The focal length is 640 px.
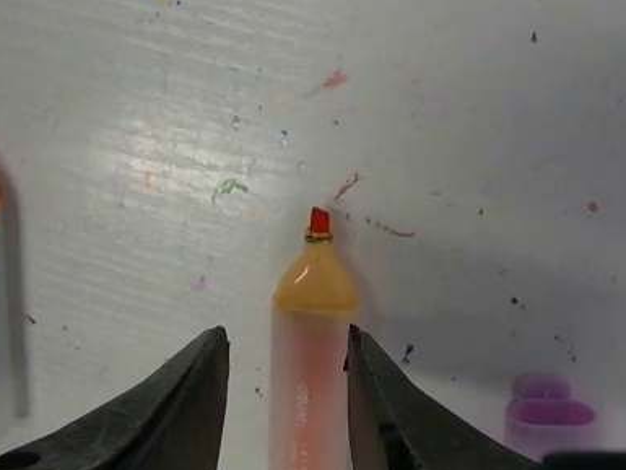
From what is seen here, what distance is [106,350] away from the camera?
19.4 centimetres

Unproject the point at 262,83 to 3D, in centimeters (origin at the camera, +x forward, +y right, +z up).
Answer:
(16.4, -1.3, 3.8)

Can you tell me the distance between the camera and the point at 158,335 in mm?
190

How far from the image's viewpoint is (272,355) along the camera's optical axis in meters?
0.188

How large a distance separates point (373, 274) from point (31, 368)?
113 millimetres

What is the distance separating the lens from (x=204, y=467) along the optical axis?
123 millimetres

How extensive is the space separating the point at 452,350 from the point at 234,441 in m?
0.075

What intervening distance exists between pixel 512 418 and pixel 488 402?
0.036 ft

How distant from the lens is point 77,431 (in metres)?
0.087

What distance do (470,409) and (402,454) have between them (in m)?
0.115

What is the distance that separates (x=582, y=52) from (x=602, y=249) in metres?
0.050

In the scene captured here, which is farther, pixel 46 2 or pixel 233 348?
pixel 233 348

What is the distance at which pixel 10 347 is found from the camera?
0.198m

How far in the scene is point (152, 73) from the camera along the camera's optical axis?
0.166 metres

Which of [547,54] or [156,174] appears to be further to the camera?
[156,174]

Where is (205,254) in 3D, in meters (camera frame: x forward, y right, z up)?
(0.180, -0.030, -0.006)

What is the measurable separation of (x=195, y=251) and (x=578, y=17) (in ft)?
0.372

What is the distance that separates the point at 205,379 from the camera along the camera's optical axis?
124 mm

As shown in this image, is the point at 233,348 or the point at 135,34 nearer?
the point at 135,34

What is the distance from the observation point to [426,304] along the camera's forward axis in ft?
0.581

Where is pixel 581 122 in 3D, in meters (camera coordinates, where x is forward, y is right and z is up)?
(0.157, 0.065, 0.027)
